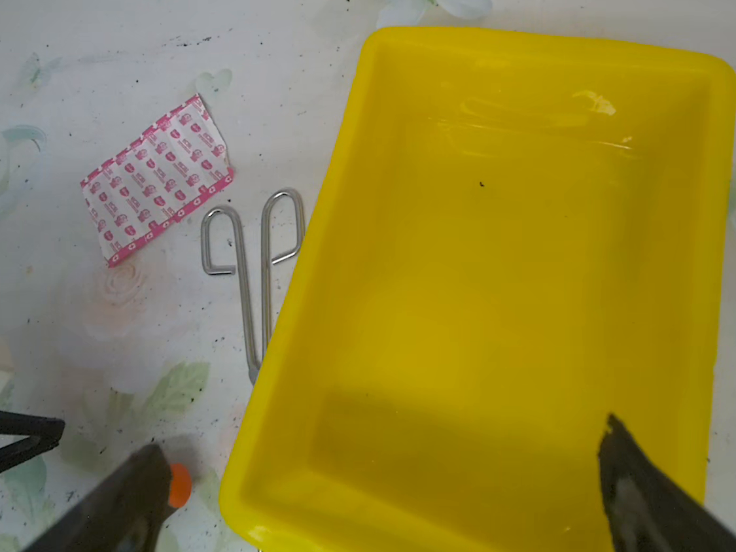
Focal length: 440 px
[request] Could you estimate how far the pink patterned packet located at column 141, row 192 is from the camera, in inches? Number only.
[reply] 13.4
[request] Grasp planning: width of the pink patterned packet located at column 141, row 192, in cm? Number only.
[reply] 11.6
